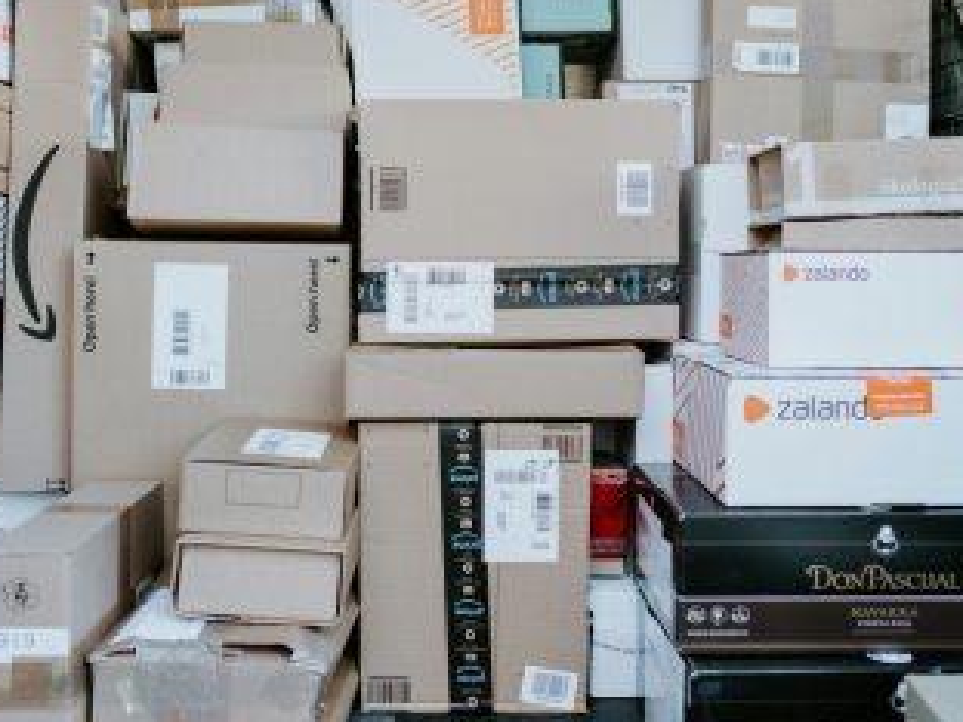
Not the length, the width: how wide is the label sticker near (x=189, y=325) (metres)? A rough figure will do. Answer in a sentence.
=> The label sticker near (x=189, y=325) measures 0.1 m across.
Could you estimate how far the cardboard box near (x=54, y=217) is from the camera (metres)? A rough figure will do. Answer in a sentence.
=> From the lens, the cardboard box near (x=54, y=217) is about 1.6 m away.
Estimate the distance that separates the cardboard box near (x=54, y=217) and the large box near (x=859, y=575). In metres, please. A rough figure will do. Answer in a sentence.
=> Taking depth into account, the cardboard box near (x=54, y=217) and the large box near (x=859, y=575) are 1.1 m apart.
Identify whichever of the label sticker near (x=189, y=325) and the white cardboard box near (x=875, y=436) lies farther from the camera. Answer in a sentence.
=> Between the label sticker near (x=189, y=325) and the white cardboard box near (x=875, y=436), the greater distance from the camera belongs to the label sticker.
